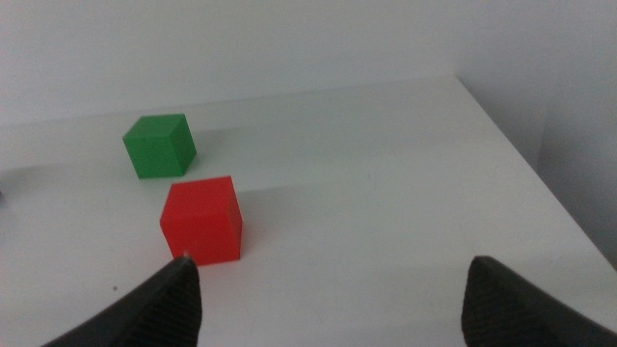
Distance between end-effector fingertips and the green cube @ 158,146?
Approx. 371 mm.

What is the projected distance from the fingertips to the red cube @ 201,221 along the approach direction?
Approx. 187 mm.

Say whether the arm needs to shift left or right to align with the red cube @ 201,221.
Left.

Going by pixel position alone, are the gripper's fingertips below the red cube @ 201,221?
Yes.

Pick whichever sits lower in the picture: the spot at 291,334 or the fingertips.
The spot at 291,334.

